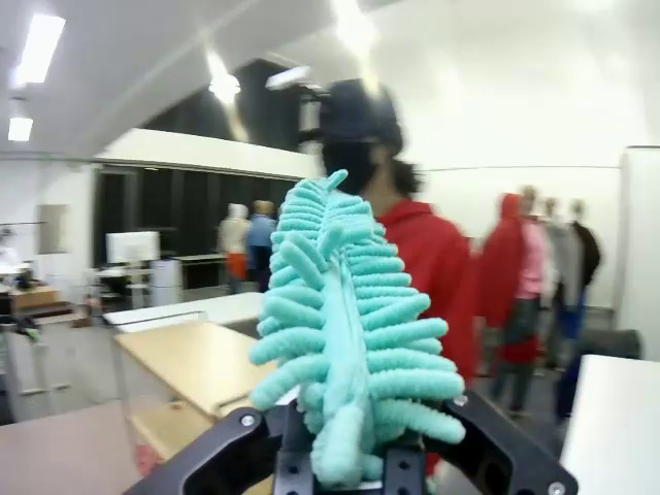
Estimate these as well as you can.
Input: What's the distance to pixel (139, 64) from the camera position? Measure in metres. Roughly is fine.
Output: 2.2 m
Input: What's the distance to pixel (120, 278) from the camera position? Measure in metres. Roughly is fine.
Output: 4.6 m
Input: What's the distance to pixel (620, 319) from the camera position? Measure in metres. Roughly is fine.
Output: 2.7 m
